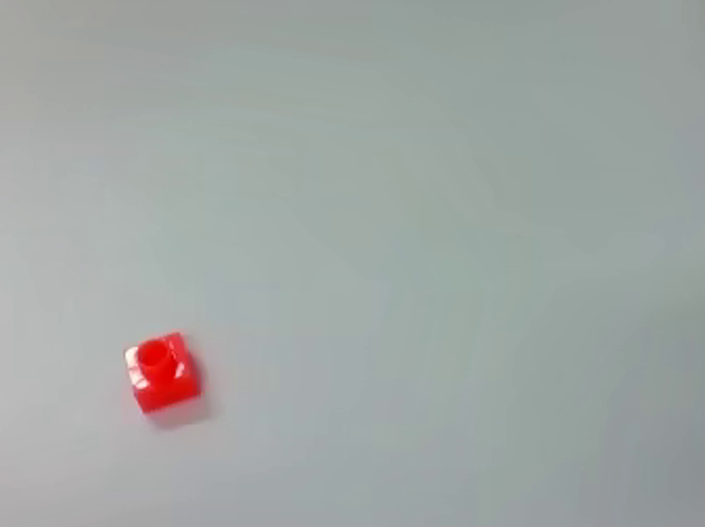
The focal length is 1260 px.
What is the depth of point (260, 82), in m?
0.398
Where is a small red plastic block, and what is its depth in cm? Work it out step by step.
Location: (160, 367)
Endpoints: (151, 339), (173, 405)
Size in pixels = √((173 − 151)² + (405 − 339)²) = 70 px
Physical size ≈ 1.8 cm
Distance from the camera = focal length × physical size ÷ size in pixels = 1260 × 1.8 ÷ 70 = 32.4 cm
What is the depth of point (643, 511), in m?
0.294
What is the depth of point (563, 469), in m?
0.303
